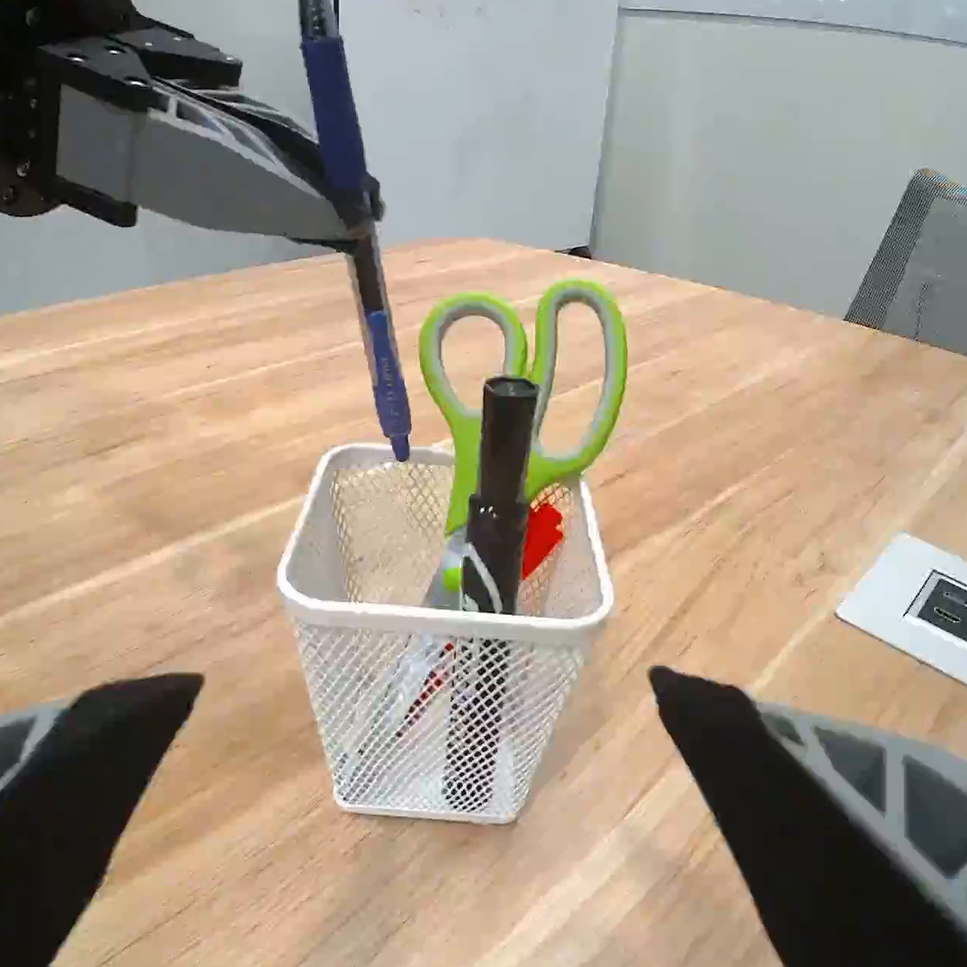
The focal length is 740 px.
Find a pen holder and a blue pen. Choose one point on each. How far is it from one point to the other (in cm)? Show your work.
Pen holder: pixel (435, 704), depth: about 22.3 cm
Blue pen: pixel (340, 140), depth: about 18.2 cm
Difference in the image plane: about 15.5 cm
Depth difference = 22.3 - 18.2 = 4.1 cm
Distance = sqrt(difference in the image plane^2 + depth difference^2) = sqrt(15.5^2 + 4.1^2) = 16.0 cm
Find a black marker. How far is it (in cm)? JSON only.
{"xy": [496, 514], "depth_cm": 21.1}
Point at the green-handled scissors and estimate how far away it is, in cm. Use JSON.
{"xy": [578, 293], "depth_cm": 26.6}
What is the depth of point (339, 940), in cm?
22.6
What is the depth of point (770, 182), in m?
2.454
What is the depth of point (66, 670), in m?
0.322
